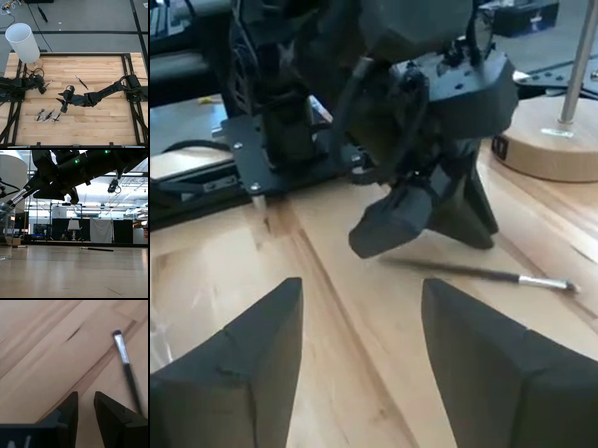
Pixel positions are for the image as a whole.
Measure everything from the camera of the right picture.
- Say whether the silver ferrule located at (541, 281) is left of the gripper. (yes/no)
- No
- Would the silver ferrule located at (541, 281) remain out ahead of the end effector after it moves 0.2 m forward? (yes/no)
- No
